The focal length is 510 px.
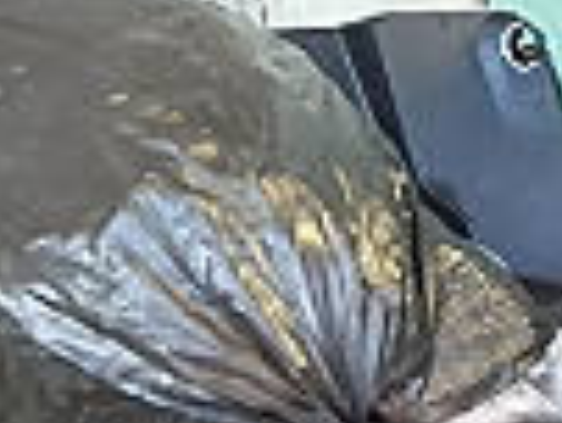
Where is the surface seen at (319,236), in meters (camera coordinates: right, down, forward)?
(0.010, 0.006, 0.129)

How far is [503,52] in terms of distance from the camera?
0.595 metres

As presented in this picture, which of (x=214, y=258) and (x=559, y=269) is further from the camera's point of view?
(x=559, y=269)

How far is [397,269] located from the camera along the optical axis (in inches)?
5.35

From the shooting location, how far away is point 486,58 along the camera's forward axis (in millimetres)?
586

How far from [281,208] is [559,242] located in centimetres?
55.3

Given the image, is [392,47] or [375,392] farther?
[392,47]

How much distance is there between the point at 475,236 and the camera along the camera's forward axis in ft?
1.798

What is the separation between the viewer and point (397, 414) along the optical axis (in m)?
0.125

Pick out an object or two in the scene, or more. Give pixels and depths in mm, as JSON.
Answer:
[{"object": "blue-grey plate", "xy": [486, 164], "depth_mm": 570}, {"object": "round fitting", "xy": [525, 47], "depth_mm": 608}]

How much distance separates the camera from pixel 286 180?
135mm

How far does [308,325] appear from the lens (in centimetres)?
12.0

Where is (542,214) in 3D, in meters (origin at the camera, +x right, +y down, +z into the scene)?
(0.287, 0.002, 0.585)

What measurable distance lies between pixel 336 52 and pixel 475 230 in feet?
0.793

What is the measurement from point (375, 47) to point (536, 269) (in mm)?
298

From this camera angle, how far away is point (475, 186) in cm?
56.2

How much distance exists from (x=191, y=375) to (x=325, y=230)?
48 mm

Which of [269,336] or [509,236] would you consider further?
[509,236]
